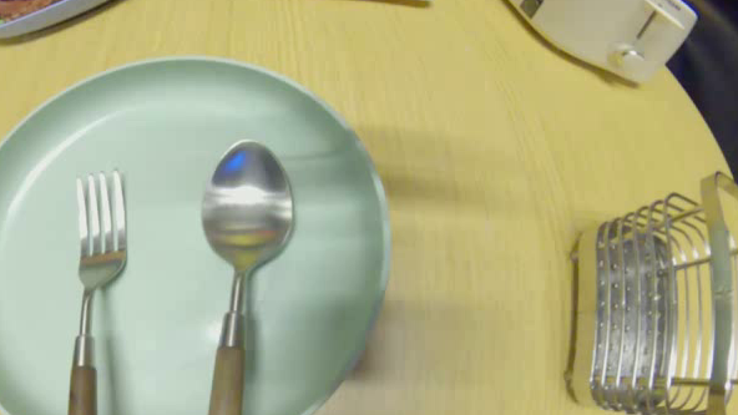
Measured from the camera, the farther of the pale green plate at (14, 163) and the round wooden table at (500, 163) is the round wooden table.
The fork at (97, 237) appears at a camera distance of 15 cm.
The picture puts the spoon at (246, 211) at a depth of 16 cm.
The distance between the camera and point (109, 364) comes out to 12 cm.
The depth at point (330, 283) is 16 cm.
